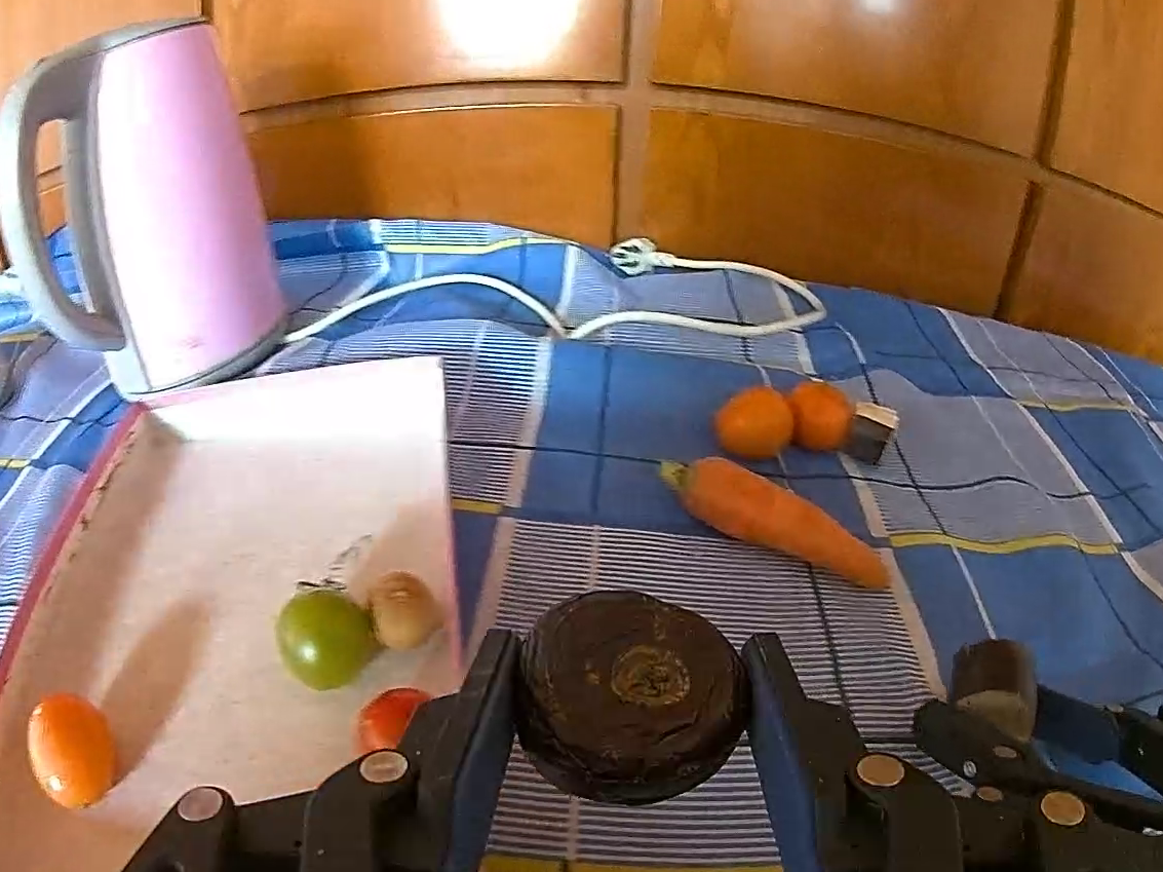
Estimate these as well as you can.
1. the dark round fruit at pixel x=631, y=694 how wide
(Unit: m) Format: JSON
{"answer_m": 0.040}
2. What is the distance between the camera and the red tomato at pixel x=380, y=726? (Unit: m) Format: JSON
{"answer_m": 0.158}
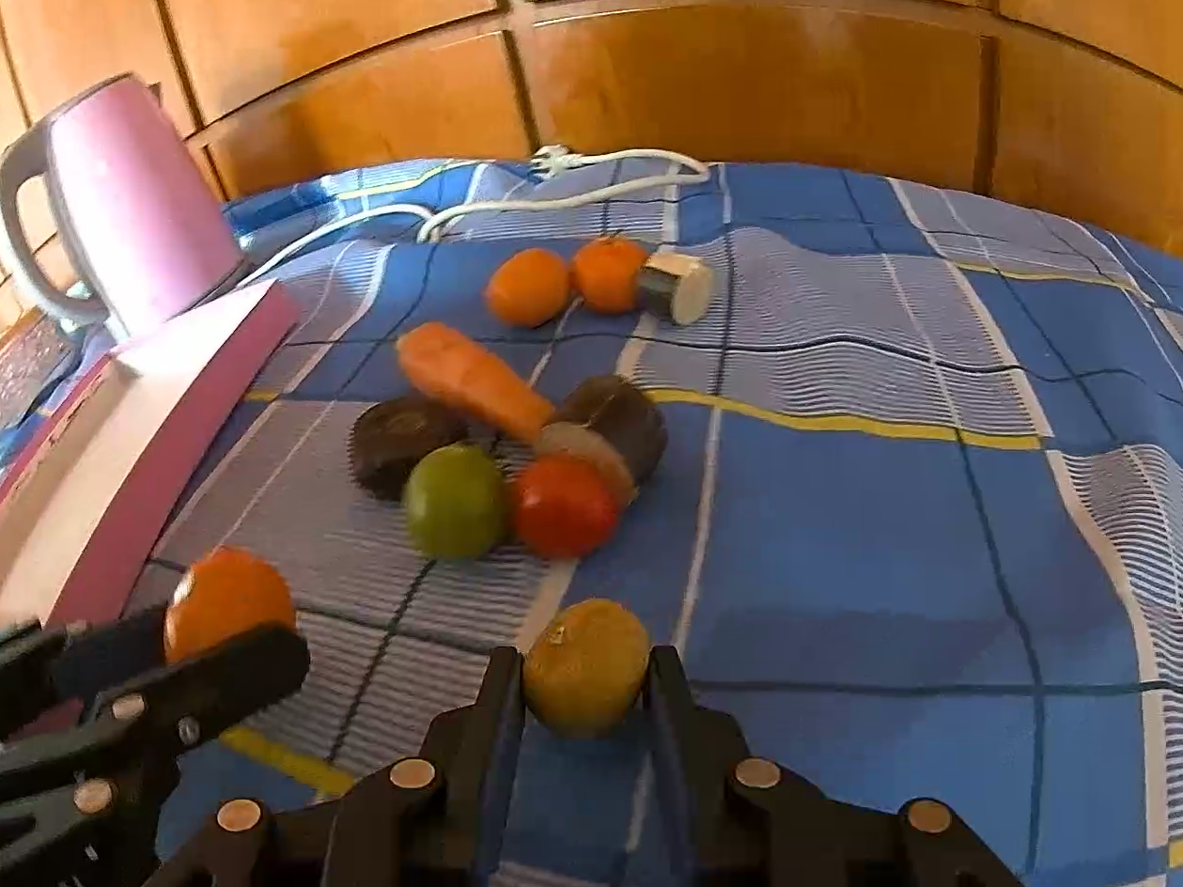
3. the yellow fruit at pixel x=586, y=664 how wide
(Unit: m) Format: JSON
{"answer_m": 0.022}
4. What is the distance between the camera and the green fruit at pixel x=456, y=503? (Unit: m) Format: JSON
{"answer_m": 0.156}
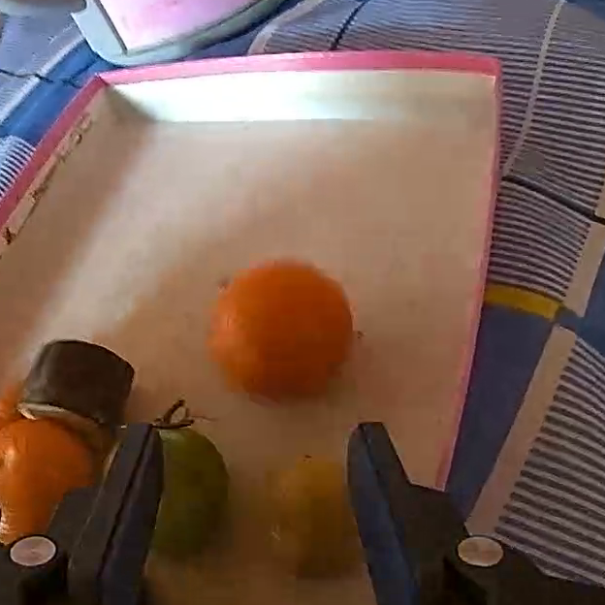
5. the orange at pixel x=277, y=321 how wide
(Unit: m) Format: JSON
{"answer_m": 0.038}
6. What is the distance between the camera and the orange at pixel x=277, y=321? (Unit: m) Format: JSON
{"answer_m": 0.154}
